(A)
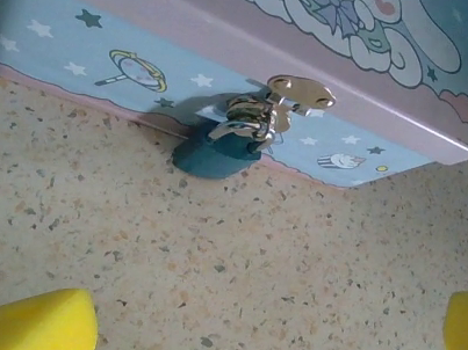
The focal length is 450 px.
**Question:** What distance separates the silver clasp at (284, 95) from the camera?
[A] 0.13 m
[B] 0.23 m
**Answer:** A

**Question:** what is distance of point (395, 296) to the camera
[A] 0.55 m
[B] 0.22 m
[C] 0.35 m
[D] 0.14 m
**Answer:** B

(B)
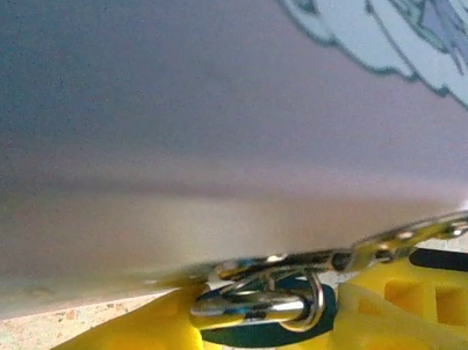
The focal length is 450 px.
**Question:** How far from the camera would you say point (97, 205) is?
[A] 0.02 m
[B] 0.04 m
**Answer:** B

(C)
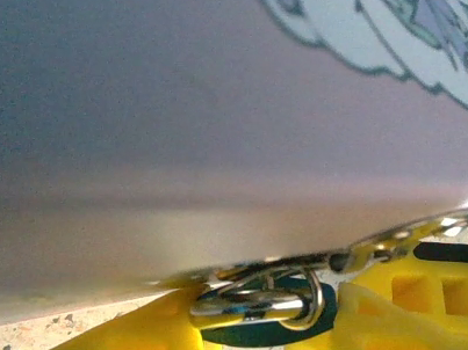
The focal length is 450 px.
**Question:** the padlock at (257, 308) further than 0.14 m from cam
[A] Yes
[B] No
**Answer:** B

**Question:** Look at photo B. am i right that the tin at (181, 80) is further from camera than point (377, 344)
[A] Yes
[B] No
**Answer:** B

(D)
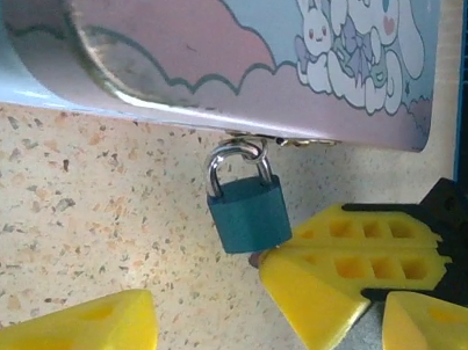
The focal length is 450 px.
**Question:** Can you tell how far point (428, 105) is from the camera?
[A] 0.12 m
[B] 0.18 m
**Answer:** B

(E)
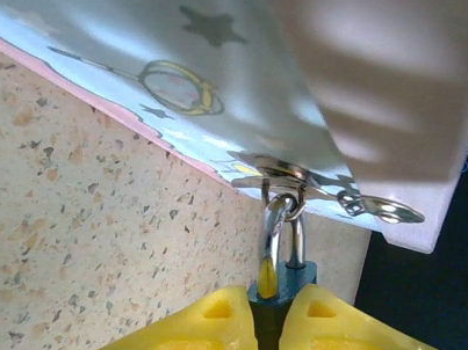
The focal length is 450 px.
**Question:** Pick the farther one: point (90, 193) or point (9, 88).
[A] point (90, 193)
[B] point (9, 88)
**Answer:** A

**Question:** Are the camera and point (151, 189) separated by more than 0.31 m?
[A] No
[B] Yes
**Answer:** A

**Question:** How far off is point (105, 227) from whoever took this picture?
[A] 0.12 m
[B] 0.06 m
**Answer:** A

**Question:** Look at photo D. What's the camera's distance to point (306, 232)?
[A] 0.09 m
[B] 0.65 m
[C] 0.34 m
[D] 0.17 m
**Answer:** D

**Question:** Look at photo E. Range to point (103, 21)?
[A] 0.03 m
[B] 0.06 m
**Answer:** B

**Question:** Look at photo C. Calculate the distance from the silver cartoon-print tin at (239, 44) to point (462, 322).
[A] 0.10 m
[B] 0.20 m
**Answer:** A

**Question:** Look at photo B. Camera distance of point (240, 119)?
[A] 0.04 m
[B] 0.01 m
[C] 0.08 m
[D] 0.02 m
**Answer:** A

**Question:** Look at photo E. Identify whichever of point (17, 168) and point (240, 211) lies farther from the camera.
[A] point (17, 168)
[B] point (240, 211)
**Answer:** B

